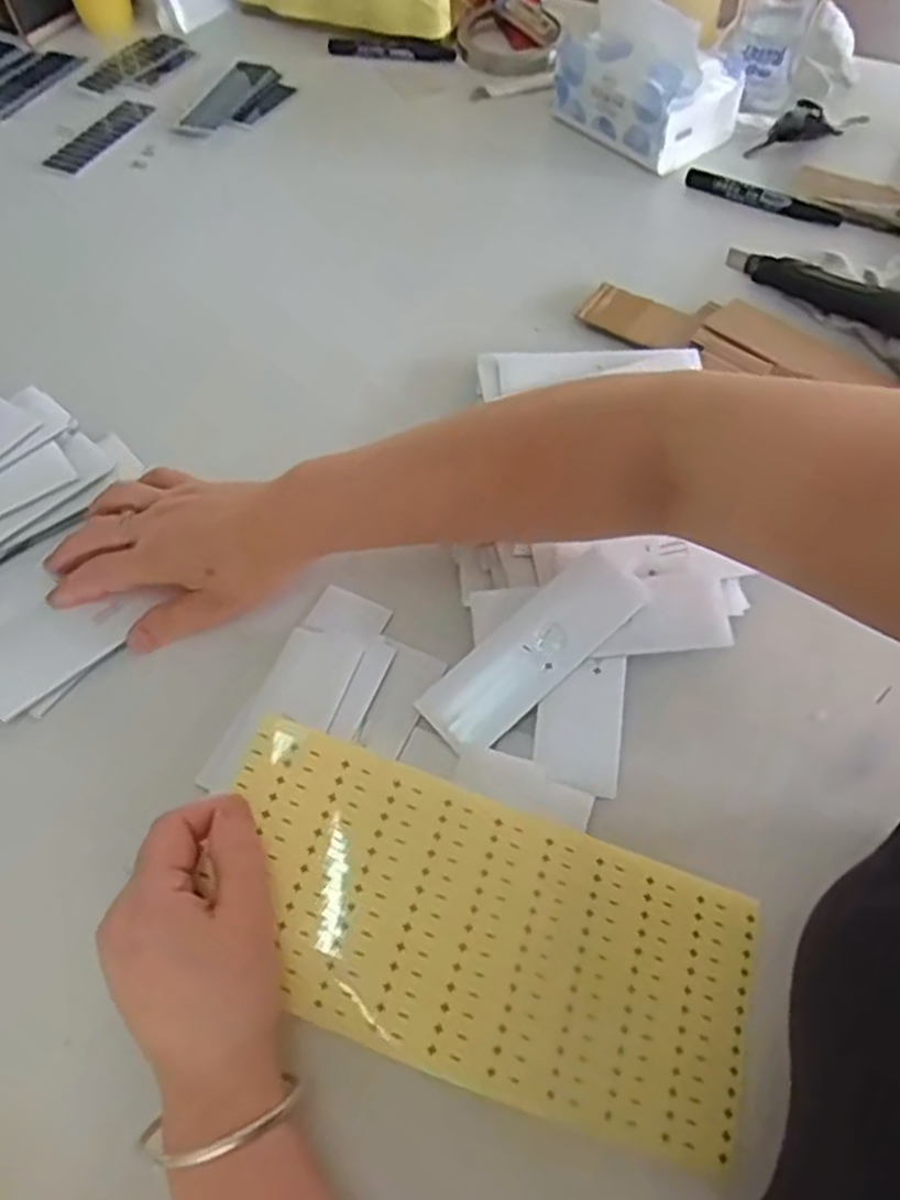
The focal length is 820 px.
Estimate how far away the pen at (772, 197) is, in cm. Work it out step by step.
Edges: (684, 176), (842, 222)
True size across the view ≈ 13.5 cm
Size in pixels = √((842 − 684)² + (222 − 176)²) = 165 px
Depth = focal length × true size ÷ size in pixels = 820 × 13.5 ÷ 165 = 67.1 cm
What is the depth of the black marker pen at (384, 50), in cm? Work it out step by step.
Edges: (327, 45), (456, 52)
True size across the view ≈ 13.2 cm
Size in pixels = √((456 − 327)² + (52 − 45)²) = 129 px
Depth = focal length × true size ÷ size in pixels = 820 × 13.2 ÷ 129 = 83.9 cm
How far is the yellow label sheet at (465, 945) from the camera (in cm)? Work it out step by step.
Edges: (235, 788), (751, 984)
True size across the view ≈ 24.0 cm
Size in pixels = √((751 − 235)² + (984 − 788)²) = 552 px
Depth = focal length × true size ÷ size in pixels = 820 × 24.0 ÷ 552 = 35.7 cm
